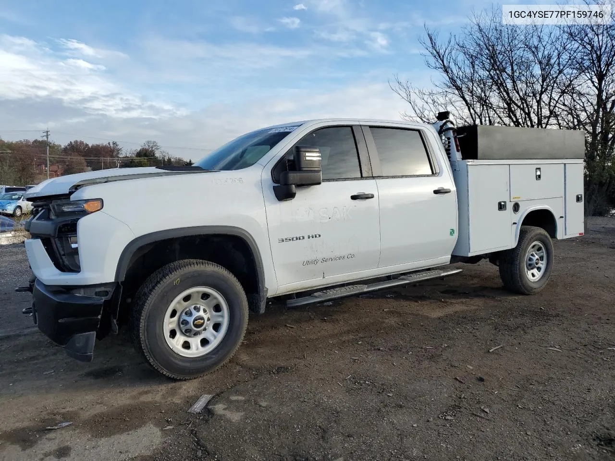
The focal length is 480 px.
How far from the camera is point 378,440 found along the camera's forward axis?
2.78 m

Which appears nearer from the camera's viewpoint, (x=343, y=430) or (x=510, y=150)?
(x=343, y=430)

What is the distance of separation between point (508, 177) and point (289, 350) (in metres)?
3.40

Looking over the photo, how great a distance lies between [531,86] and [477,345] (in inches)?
676

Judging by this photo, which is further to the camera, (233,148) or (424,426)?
(233,148)

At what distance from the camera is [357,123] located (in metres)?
4.74

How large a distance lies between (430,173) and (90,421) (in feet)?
12.7

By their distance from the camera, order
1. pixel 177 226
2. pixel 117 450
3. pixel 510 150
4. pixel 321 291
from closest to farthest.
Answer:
1. pixel 117 450
2. pixel 177 226
3. pixel 321 291
4. pixel 510 150

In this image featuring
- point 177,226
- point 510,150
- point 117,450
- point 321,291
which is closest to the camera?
point 117,450

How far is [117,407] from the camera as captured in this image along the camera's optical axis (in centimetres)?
326

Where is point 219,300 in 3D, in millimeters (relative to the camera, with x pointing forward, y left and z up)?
(3746, 688, -548)

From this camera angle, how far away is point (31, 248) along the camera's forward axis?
357 centimetres

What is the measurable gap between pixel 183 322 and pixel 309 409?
1172mm

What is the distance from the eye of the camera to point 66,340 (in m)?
3.34

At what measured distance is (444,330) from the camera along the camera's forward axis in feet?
15.7

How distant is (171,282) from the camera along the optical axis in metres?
3.48

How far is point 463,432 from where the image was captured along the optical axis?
2.85 m

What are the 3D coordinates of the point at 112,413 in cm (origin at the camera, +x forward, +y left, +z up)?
(318, 130, -122)

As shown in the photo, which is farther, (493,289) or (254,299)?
(493,289)

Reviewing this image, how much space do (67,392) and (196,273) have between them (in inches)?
50.4

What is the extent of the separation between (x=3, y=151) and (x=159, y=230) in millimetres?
62991

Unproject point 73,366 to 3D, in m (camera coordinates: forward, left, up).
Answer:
(4.01, 1.97, -1.14)

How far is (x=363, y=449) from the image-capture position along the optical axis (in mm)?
2688
